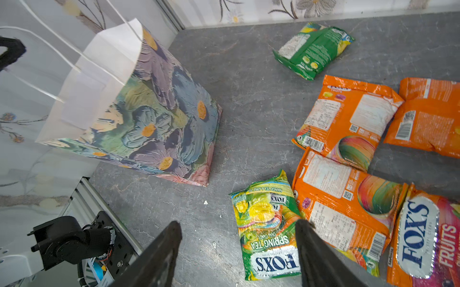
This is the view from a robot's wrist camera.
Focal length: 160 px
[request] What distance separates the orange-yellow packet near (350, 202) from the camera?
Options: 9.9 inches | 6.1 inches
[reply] 9.9 inches
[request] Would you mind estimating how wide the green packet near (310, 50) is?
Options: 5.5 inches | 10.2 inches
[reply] 5.5 inches
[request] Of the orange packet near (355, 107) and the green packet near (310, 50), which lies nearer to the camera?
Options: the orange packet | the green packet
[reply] the orange packet
